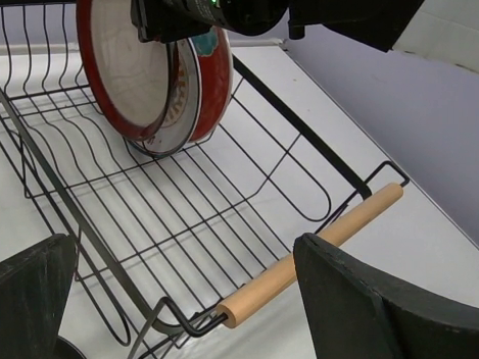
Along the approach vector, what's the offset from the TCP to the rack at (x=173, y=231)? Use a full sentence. For the fingertips to be even with the rack at (x=173, y=231), the arm must advance 8.1 inches.
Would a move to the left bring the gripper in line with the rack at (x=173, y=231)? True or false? true
